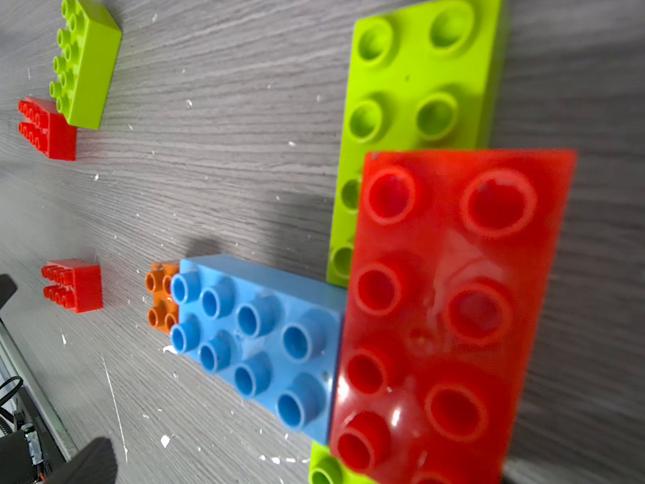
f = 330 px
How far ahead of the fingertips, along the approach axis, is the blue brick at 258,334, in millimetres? 8
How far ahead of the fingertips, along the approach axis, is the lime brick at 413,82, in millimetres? 21
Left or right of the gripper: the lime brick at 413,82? right
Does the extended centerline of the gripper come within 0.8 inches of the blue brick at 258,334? No.
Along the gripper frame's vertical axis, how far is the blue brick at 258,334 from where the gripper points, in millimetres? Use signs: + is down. -33
